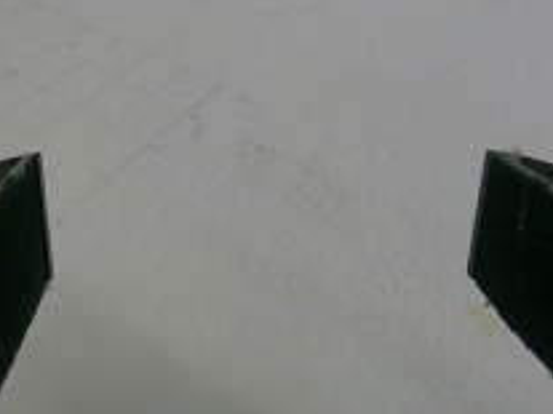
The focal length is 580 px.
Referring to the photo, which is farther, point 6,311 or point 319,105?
point 319,105

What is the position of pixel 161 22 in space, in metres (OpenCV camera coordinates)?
(-0.056, -0.090, 0.273)

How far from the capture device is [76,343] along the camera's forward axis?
0.16 metres

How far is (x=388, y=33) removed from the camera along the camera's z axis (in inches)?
11.16

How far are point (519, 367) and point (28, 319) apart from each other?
13.5 cm

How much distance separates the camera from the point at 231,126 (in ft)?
0.74

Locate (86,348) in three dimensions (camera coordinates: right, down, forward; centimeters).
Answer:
(-5.2, 3.9, 15.7)

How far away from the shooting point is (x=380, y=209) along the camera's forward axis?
0.20 meters

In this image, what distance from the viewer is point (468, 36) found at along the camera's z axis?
0.29 metres

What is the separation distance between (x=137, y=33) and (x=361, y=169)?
0.13 metres

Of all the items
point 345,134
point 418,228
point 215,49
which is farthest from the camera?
point 215,49

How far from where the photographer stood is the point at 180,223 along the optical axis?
19.1cm

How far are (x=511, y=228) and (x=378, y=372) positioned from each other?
0.269 feet

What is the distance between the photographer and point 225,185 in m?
0.20

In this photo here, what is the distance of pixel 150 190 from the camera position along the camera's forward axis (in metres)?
0.20

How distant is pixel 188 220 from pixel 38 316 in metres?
0.06

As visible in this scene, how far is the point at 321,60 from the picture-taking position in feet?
0.86

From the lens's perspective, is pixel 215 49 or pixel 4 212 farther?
pixel 215 49

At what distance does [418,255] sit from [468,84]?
4.06 inches

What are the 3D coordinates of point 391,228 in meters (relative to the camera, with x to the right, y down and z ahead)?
(0.037, 0.007, 0.199)

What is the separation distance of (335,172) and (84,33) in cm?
14.0

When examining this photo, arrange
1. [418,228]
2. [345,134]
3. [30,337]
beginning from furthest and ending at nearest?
1. [345,134]
2. [418,228]
3. [30,337]
